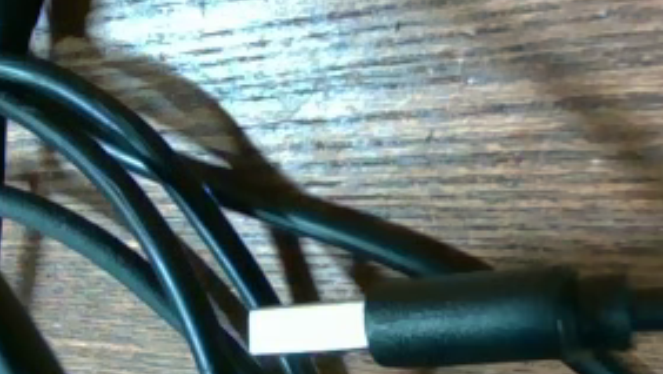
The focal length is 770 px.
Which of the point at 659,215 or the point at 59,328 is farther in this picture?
the point at 59,328

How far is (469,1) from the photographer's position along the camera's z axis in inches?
2.87

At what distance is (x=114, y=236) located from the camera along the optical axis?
90 mm

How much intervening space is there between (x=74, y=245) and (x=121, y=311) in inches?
0.53

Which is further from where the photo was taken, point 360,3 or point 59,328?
point 59,328

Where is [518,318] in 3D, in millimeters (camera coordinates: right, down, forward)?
(15, 11, 65)

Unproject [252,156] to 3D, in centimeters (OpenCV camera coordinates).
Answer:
(-0.9, -0.3, 8.6)

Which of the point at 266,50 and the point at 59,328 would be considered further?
the point at 59,328

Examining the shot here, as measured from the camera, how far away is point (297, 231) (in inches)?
3.28

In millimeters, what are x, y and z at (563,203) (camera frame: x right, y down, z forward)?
(21, 2, 73)

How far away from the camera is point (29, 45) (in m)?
0.092

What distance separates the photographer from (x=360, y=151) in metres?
0.081

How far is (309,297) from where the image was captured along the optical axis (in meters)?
0.087

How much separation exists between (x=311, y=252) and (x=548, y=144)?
0.028 meters

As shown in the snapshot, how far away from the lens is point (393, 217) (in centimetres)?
8.1

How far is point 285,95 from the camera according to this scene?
0.083 metres

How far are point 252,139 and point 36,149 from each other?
3.4cm

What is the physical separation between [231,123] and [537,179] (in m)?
0.034

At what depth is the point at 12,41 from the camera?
89 millimetres
